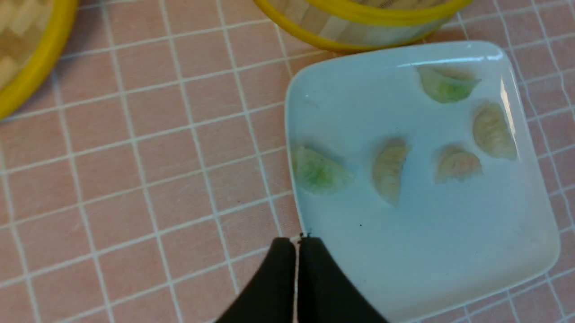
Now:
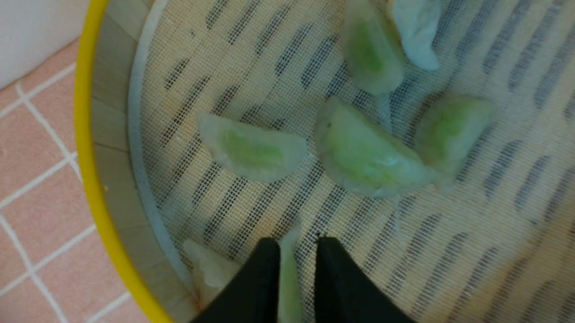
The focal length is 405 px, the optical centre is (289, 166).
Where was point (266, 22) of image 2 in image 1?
out of view
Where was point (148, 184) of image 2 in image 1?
out of view
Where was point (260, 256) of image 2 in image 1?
on the gripper
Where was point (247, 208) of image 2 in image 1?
out of view
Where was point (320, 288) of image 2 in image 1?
on the gripper
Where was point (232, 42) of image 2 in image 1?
out of view
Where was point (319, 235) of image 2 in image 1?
on the gripper
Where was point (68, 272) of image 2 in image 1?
out of view
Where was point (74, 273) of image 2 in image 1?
out of view
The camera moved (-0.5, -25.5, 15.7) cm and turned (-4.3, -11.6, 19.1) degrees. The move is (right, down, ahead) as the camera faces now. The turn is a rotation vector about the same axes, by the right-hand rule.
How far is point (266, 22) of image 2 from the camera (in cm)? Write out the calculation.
Same point in image 1: out of view, so can't triangulate
Depth by eye ≈ 17.7 cm
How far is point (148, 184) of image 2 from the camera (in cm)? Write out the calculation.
Same point in image 1: out of view, so can't triangulate
Depth by eye ≈ 16.2 cm
